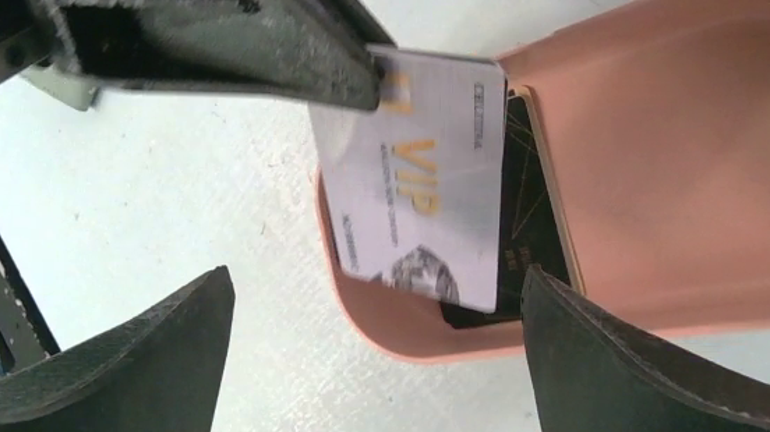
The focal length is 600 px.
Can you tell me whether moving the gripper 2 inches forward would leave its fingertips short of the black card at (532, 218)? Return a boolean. True
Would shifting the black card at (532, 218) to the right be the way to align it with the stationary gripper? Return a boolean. False
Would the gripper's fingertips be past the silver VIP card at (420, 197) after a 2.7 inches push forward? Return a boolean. True
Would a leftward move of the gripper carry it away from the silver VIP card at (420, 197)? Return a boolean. True
